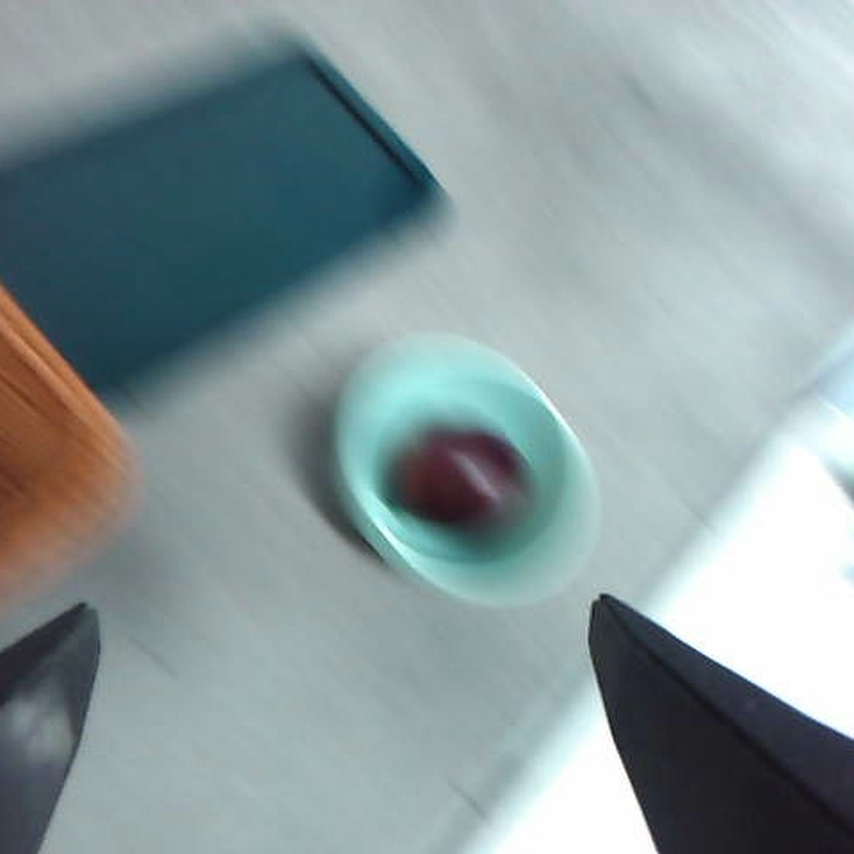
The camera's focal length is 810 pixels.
Please estimate the fingertips' distance from the teal bowl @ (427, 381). I need it in inches. No need to be exact. Just the number.
Answer:
12
Distance, please: fingertips to the plum @ (463, 479). I need it in inches. No need to be exact. Just the number.
Answer:
11
